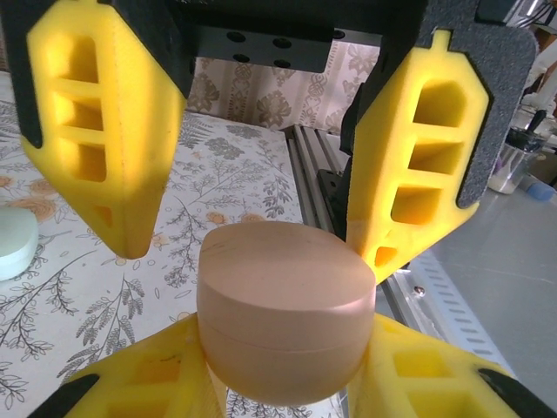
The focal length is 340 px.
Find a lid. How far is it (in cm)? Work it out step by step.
Location: (283, 286)
Edges: (199, 280), (374, 292)
Span in the image = √((374 - 199)² + (292 - 280)²) = 175 px
True span ≈ 3.6 cm
Depth = focal length · true span / span in the image = 340 · 3.6 / 175 = 7.0 cm
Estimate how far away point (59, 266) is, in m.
0.249
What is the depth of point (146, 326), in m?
0.226
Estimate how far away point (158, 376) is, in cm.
6.7
